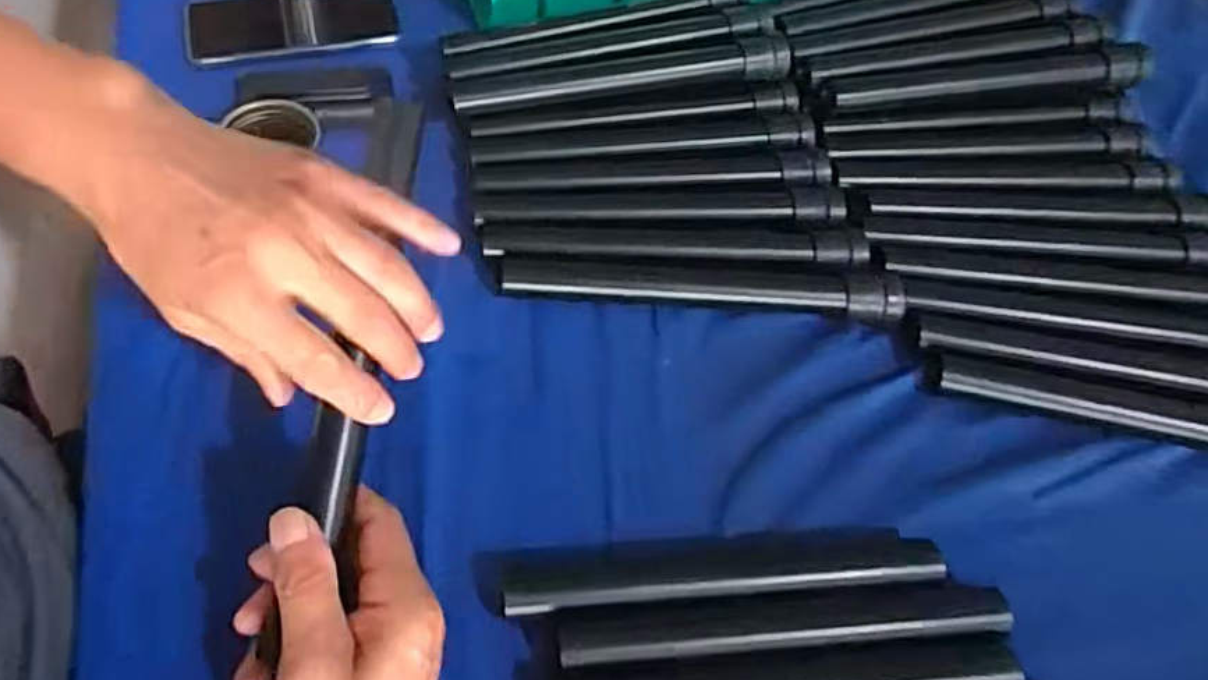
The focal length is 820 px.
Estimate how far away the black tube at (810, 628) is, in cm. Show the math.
Edges: (551, 640), (1006, 603)
Real span: about 22.0 cm
Apparent span = sqrt((1006 - 551)^2 + (640 - 603)^2) = 457 px
Distance = focal length * real span / apparent span = 820 * 22.0 / 457 = 39.5 cm
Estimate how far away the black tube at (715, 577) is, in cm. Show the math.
Edges: (489, 588), (934, 546)
Real span: about 22.4 cm
Apparent span = sqrt((934 - 489)^2 + (588 - 546)^2) = 447 px
Distance = focal length * real span / apparent span = 820 * 22.4 / 447 = 41.1 cm
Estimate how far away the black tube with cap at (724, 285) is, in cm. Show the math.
Edges: (492, 270), (907, 301)
Real span: about 26.1 cm
Apparent span = sqrt((907 - 492)^2 + (301 - 270)^2) = 416 px
Distance = focal length * real span / apparent span = 820 * 26.1 / 416 = 51.4 cm
